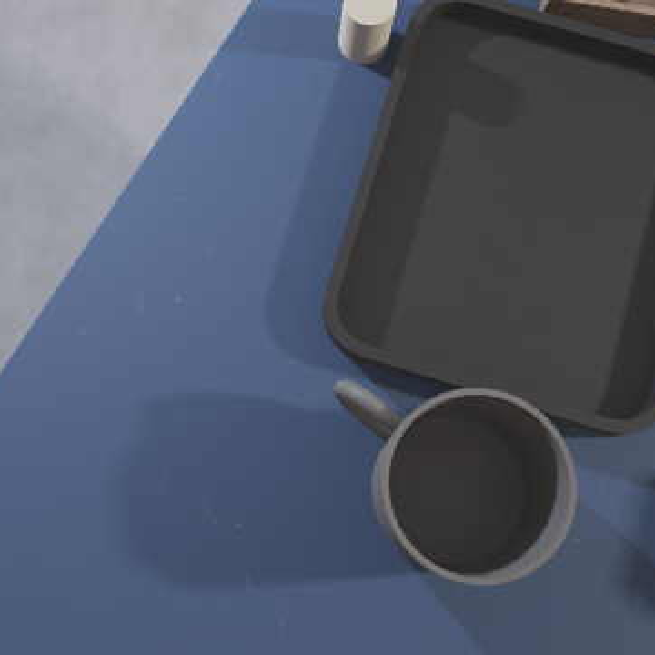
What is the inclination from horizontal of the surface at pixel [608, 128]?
0 deg
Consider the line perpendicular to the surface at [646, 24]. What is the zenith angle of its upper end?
90 deg
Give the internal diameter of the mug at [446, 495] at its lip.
93 millimeters
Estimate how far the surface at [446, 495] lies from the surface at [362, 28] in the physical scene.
288 millimeters
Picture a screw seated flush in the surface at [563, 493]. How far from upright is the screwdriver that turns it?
88 deg
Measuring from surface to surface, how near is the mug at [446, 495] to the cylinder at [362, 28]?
218 millimeters
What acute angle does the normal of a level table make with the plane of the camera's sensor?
78 deg
